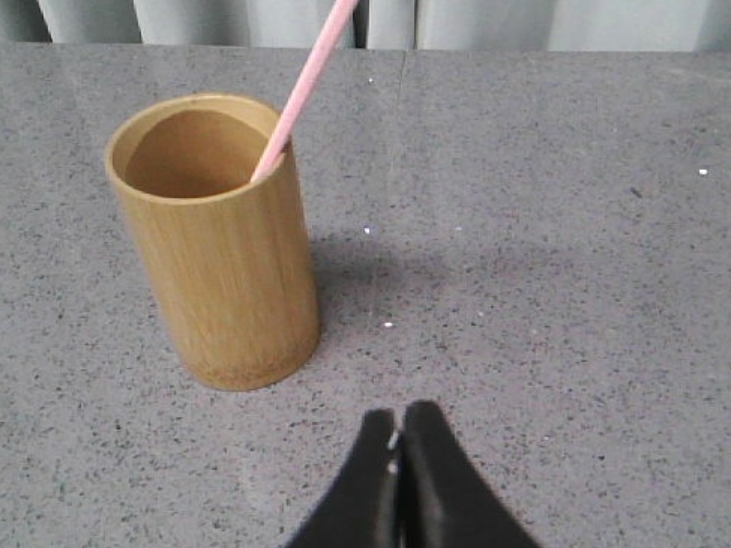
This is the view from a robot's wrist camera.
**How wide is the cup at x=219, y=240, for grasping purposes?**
2.9 in

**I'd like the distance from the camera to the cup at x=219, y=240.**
12.0 in

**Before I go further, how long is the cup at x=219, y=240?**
5.8 in

